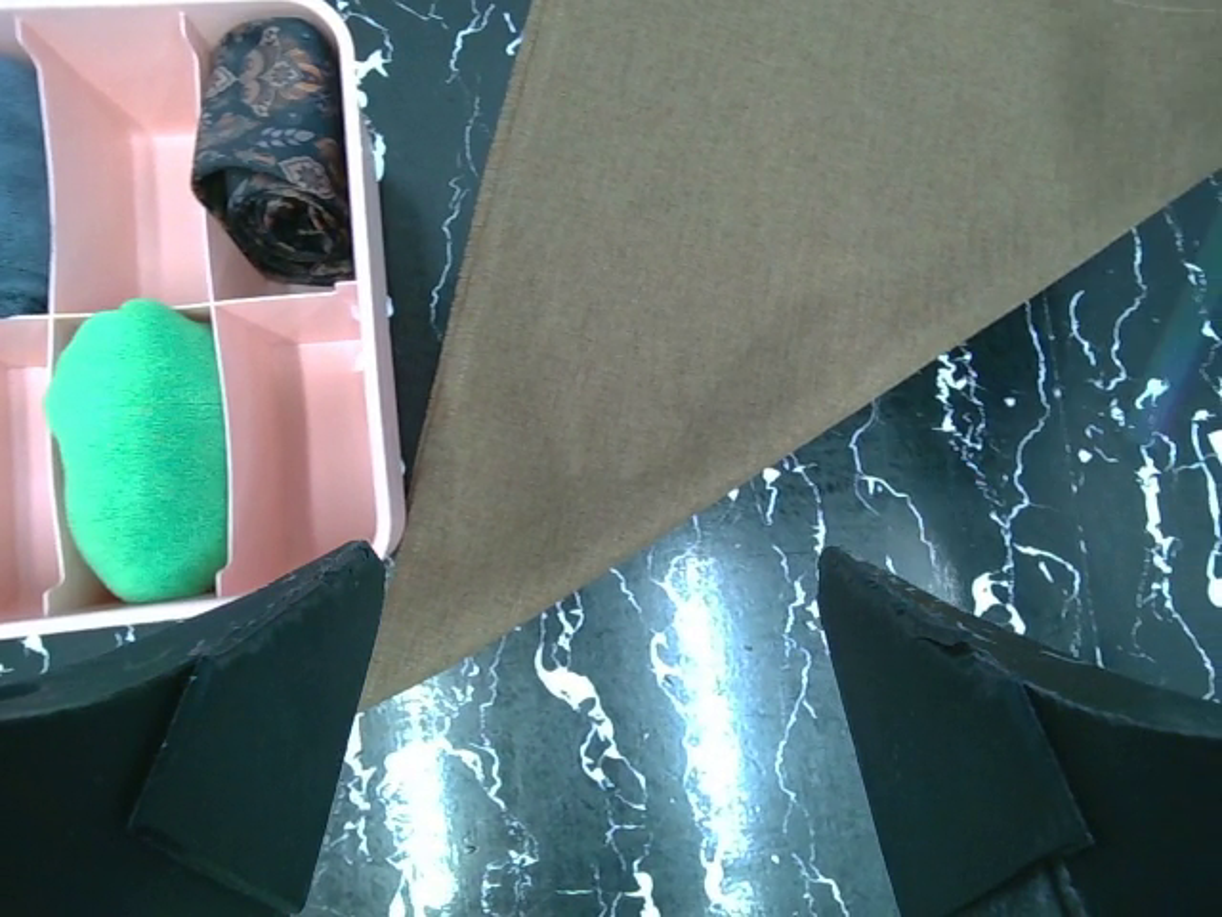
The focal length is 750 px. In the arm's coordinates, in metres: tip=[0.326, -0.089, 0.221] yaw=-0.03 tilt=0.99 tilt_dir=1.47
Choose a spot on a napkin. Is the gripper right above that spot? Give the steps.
Napkin: pixel (764, 287)
Spot straight below the gripper: (565, 558)
Offset right in the image ≈ 0.099 m
Offset up in the image ≈ 0.137 m
Image right, in the arm's axes = (cos(yaw), sin(yaw)) = (cos(-0.03), sin(-0.03)) = (1.000, -0.030)
Image up, in the arm's axes = (-sin(yaw), cos(yaw)) = (0.030, 1.000)
Move = offset right · image right + offset up · image up = 0.099 · (1.000, -0.030) + 0.137 · (0.030, 1.000) = (0.103, 0.134) m
New position = tip + move = (0.326, -0.089) + (0.103, 0.134) = (0.429, 0.045) m
Length of the move = √(0.103² + 0.134²) = 0.169 m
Lined up (within 0.02 m)? 0.169 ≥ 0.02, so no
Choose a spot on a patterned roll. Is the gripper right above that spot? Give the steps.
Patterned roll: pixel (277, 144)
Spot straight below the gripper: (565, 558)
Offset right in the image ≈ -0.112 m
Offset up in the image ≈ 0.152 m
Image right, in the arm's axes = (cos(yaw), sin(yaw)) = (cos(-0.03), sin(-0.03)) = (1.000, -0.030)
Image up, in the arm's axes = (-sin(yaw), cos(yaw)) = (0.030, 1.000)
Move = offset right · image right + offset up · image up = -0.112 · (1.000, -0.030) + 0.152 · (0.030, 1.000) = (-0.107, 0.155) m
New position = tip + move = (0.326, -0.089) + (-0.107, 0.155) = (0.219, 0.066) m
Length of the move = √((-0.107)² + 0.155²) = 0.188 m
Lined up (within 0.02 m)? 0.188 ≥ 0.02, so no
